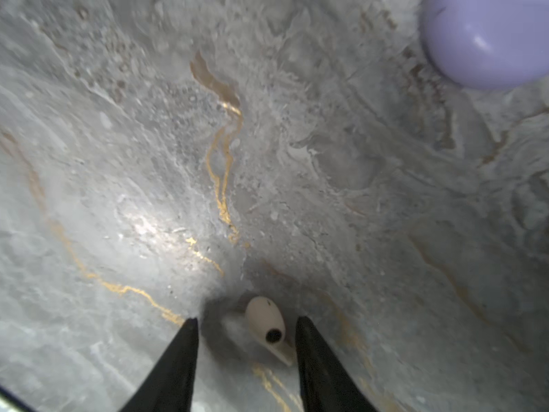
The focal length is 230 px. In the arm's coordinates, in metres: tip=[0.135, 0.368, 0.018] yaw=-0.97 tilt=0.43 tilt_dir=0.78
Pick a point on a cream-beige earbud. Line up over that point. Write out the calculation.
Cream-beige earbud: at (264, 323)
Where the gripper would land: (245, 327)
Gap right in the picture ≈ 0.008 m
Gap up in the picture ≈ 0.004 m
Picture right, in the arm's axes = (cos(yaw), sin(yaw)) = (cos(-0.97), sin(-0.97)) = (0.565, -0.825)
Picture up, in the arm's axes = (-sin(yaw), cos(yaw)) = (0.825, 0.565)
Move = gap right · picture right + gap up · picture up = 0.008 · (0.565, -0.825) + 0.004 · (0.825, 0.565) = (0.008, -0.004) m
Target = tip + move = (0.135, 0.368) + (0.008, -0.004) = (0.143, 0.364) m
Distance to move = √(0.008² + (-0.004)²) = 0.009 m
Lined up already (within 0.02 m)? 0.009 < 0.02, so yes
